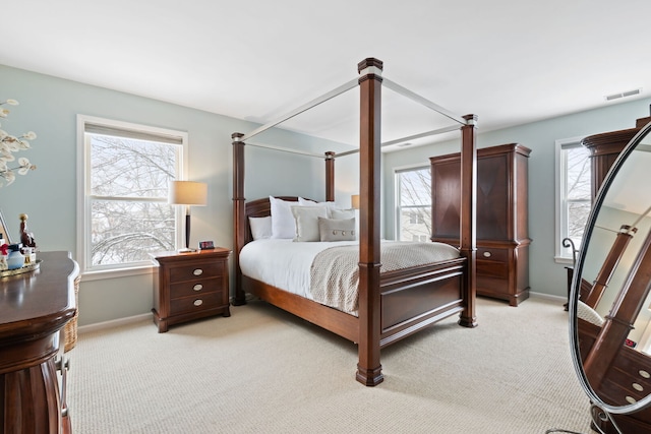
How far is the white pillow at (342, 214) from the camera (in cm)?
358.5
